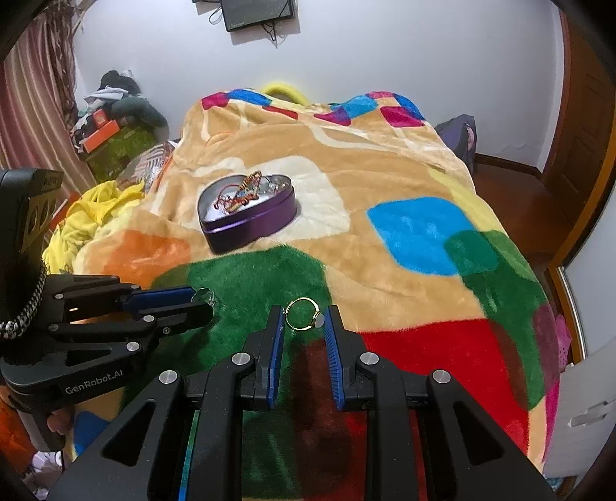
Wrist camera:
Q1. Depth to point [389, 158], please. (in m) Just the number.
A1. 0.283

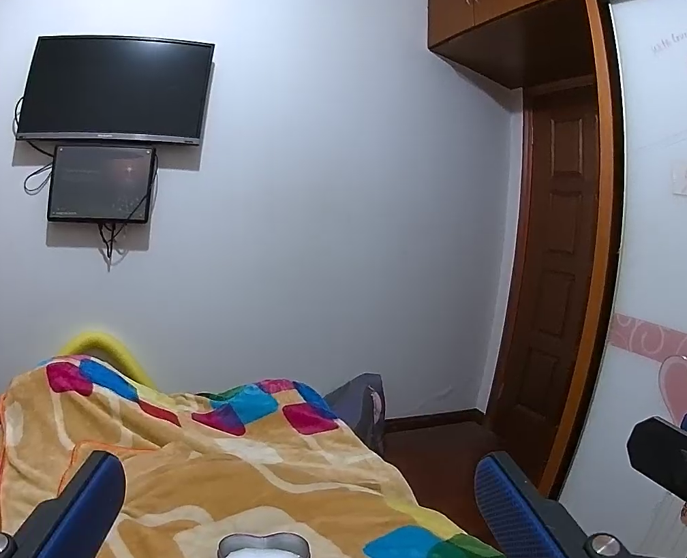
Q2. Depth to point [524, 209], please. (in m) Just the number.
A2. 2.200

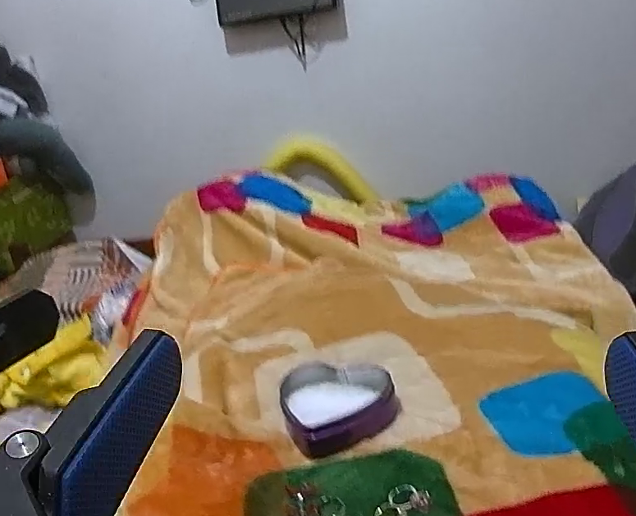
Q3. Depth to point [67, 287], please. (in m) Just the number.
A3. 1.196

